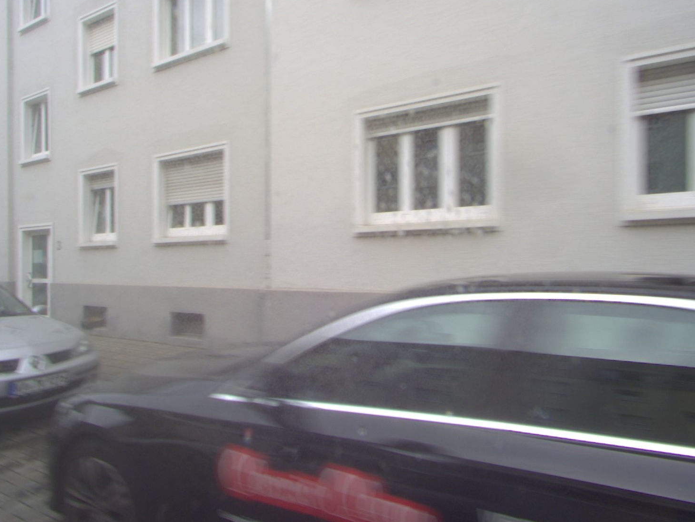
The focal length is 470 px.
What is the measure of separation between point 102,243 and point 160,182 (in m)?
1.91

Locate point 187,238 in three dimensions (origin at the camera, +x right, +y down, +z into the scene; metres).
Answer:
(-2.77, -0.38, 7.88)

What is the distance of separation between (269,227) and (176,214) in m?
2.77

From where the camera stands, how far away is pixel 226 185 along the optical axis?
759 centimetres

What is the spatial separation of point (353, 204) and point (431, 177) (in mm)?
20671

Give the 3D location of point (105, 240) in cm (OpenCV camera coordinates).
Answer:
(-489, -39, 910)

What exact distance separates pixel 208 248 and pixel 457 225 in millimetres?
4247

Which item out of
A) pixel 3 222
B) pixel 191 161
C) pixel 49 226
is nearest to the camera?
pixel 191 161

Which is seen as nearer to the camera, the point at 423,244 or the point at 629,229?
the point at 629,229

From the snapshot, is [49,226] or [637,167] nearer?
[637,167]

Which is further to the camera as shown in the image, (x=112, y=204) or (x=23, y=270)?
(x=23, y=270)

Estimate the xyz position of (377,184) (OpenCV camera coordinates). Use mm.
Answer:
(394, -988, 6324)

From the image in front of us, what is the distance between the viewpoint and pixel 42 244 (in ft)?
37.0

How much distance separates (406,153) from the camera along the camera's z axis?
612 centimetres

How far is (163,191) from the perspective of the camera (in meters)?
8.45

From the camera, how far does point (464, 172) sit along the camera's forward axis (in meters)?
5.74

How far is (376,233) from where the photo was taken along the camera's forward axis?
6.01m

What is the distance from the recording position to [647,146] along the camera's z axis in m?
4.90

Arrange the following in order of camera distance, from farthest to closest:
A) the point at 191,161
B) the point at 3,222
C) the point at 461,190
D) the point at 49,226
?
the point at 3,222 → the point at 49,226 → the point at 191,161 → the point at 461,190

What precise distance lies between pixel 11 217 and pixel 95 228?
3.22 metres

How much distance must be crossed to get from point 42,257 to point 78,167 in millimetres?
2908

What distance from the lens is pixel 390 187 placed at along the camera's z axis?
90.1ft

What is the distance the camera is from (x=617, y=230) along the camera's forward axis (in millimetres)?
4855
